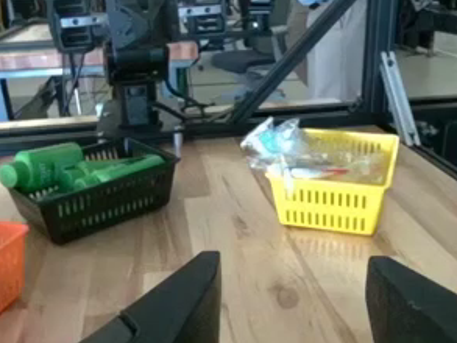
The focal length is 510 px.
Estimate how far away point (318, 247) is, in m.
0.459
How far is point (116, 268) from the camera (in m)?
0.435
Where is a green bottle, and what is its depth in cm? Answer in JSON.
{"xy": [30, 175], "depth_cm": 46.9}
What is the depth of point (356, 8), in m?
0.748
